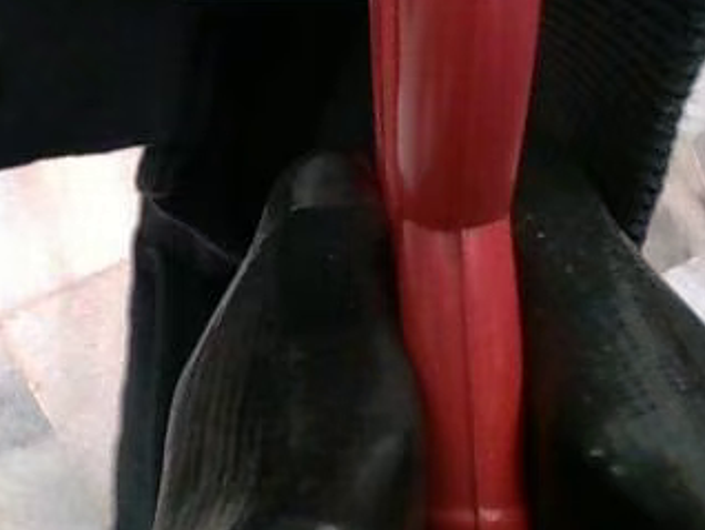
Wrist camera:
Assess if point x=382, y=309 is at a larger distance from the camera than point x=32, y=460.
No.

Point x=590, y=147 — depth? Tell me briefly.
The distance between the lens and point x=590, y=147 is 3.4 in.

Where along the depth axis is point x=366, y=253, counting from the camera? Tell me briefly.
The z-distance from the camera to point x=366, y=253 is 2.6 in.

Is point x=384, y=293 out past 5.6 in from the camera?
No.

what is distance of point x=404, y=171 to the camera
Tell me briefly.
Point x=404, y=171 is at a depth of 2.4 in.

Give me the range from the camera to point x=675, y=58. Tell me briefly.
In camera coordinates, point x=675, y=58 has a depth of 3.0 in.

